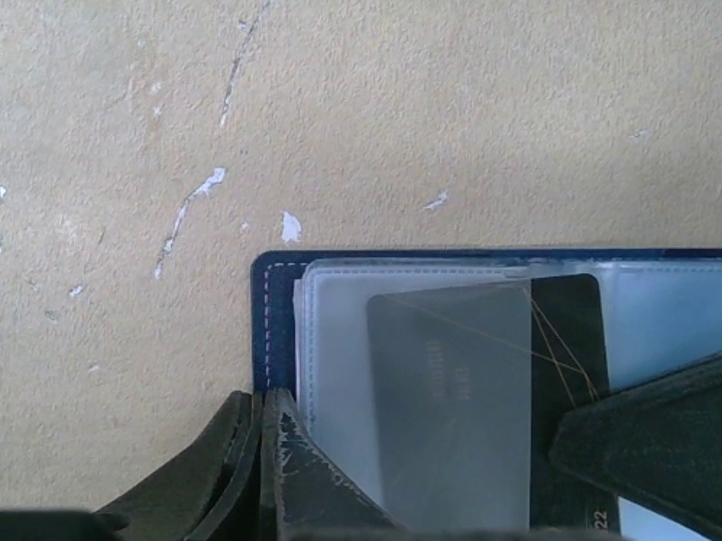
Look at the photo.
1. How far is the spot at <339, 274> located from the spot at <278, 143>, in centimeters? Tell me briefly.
Around 3.4 cm, point to point.
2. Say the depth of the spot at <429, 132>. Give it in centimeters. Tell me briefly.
Close to 15.6 cm.
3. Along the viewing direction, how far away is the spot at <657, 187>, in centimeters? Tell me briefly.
Maybe 16.8 cm.
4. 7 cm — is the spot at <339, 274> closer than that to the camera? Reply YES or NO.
NO
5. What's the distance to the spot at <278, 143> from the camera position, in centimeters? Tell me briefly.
The spot at <278, 143> sits about 14.9 cm away.
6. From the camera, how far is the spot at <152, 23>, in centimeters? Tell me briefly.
It's 14.2 cm away.
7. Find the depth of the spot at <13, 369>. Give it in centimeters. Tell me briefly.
The camera is 13.9 cm from the spot at <13, 369>.
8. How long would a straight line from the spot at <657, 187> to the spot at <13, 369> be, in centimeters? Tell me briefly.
I'd say 16.7 cm.
